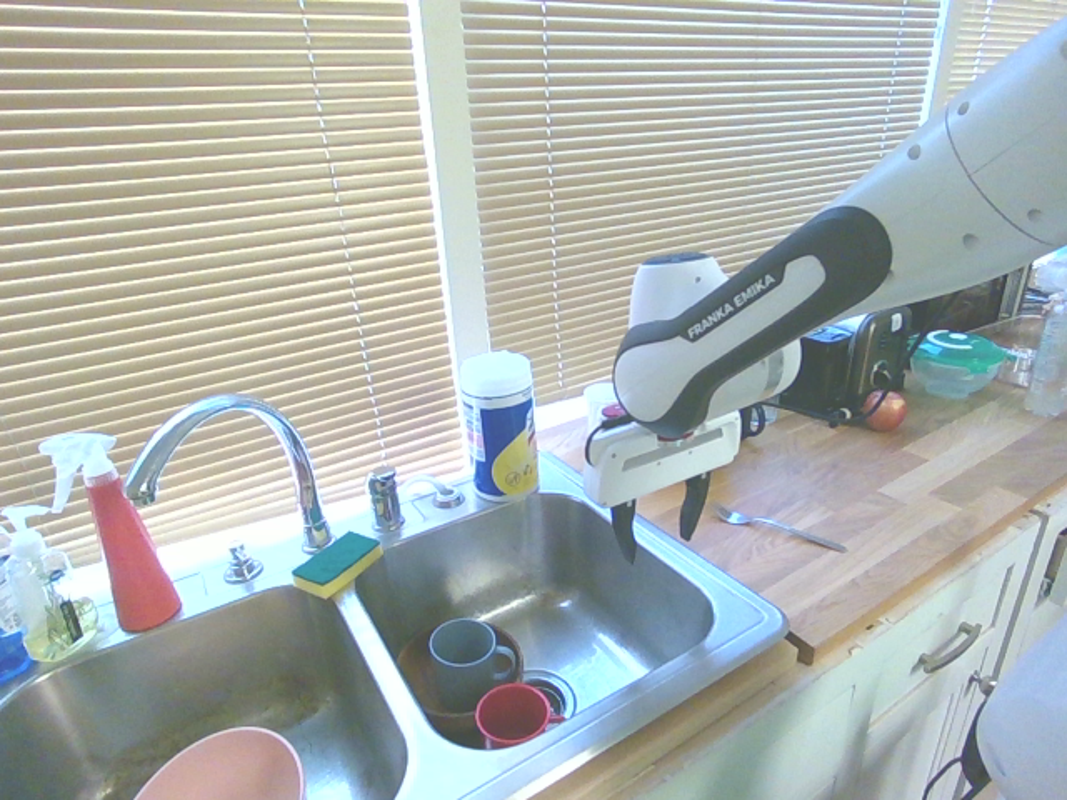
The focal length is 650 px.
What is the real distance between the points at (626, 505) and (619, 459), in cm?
6.9
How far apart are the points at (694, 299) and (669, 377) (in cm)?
13.0
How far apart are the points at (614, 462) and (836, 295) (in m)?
0.313
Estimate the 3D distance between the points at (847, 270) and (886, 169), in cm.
6.9
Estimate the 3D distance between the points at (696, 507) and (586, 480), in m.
0.163
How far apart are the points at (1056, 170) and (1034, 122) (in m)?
0.028
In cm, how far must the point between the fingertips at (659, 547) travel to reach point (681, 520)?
4.5
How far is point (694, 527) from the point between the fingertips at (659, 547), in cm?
4.9
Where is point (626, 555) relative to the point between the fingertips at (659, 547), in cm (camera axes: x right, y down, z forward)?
-4.3, 0.5, -2.2
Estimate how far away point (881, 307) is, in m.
0.429
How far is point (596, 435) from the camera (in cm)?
67.5
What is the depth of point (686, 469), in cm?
73.7
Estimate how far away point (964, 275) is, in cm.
40.1
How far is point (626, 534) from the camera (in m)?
0.742
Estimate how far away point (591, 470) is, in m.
0.691
